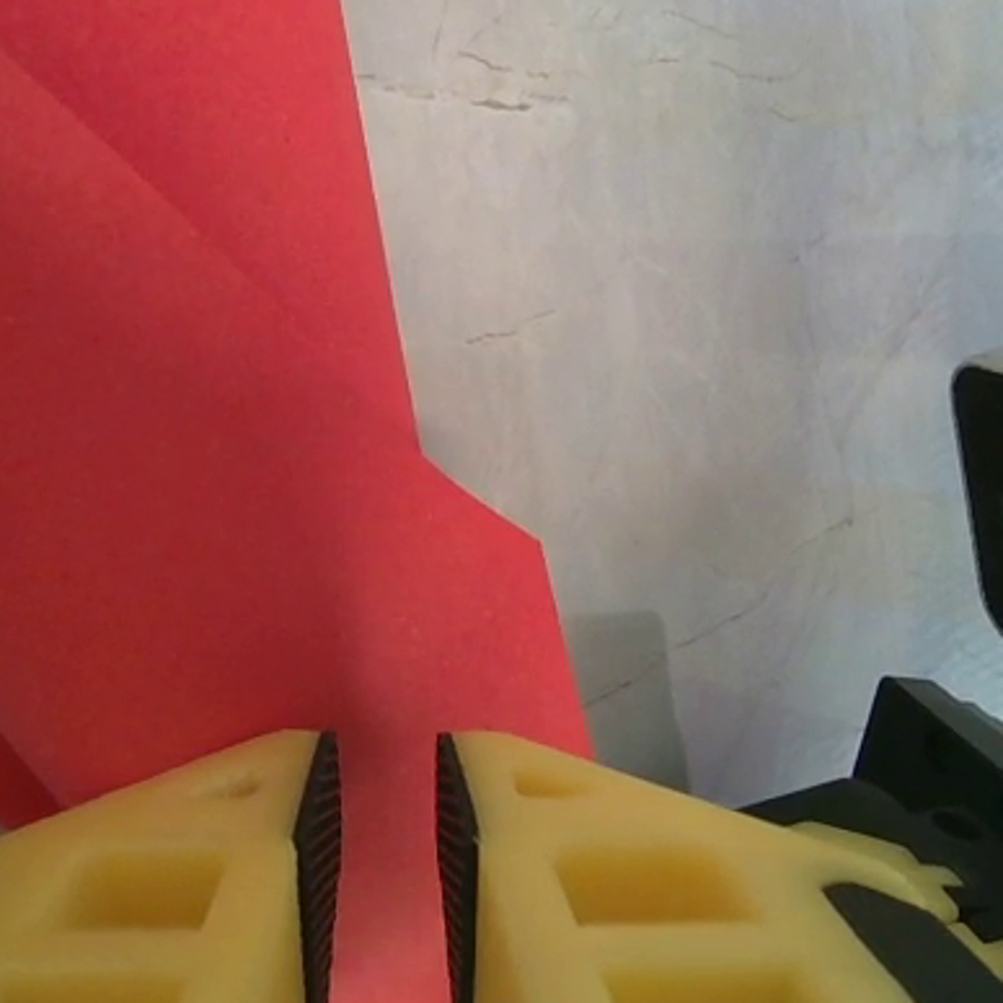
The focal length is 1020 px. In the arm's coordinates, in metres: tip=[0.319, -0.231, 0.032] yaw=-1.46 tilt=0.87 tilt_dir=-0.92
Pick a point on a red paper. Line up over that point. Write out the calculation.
Red paper: pixel (130, 500)
Going straight down, the gripper lands at: (329, 759)
Offset right in the picture ≈ -0.021 m
Offset up in the picture ≈ 0.028 m
Picture right, in the arm's axes = (cos(yaw), sin(yaw)) = (cos(-1.46), sin(-1.46)) = (0.111, -0.994)
Picture up, in the arm's axes = (-sin(yaw), cos(yaw)) = (0.994, 0.111)
Move = offset right × picture right + offset up × picture up = -0.021 × (0.111, -0.994) + 0.028 × (0.994, 0.111) = (0.026, 0.024) m
New position = tip + move = (0.319, -0.231) + (0.026, 0.024) = (0.345, -0.207) m
Distance to move = √(0.026² + 0.024²) = 0.035 m
Lined up already (within 0.02 m)? 0.035 ≥ 0.02, so no
